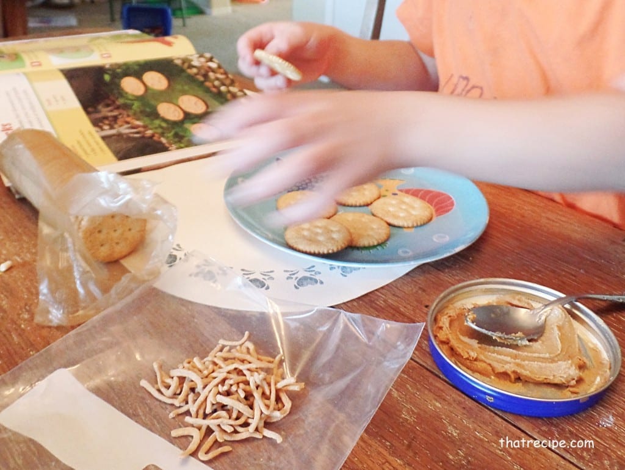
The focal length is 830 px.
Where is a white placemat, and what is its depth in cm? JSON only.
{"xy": [248, 249], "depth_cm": 59.8}
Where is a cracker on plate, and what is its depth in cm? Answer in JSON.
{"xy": [317, 237], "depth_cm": 59.8}
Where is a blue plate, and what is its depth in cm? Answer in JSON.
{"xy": [402, 242], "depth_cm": 60.9}
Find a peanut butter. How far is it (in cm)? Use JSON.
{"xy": [529, 362], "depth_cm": 48.8}
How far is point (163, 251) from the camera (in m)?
0.574
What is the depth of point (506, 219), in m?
0.637
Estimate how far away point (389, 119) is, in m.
0.459
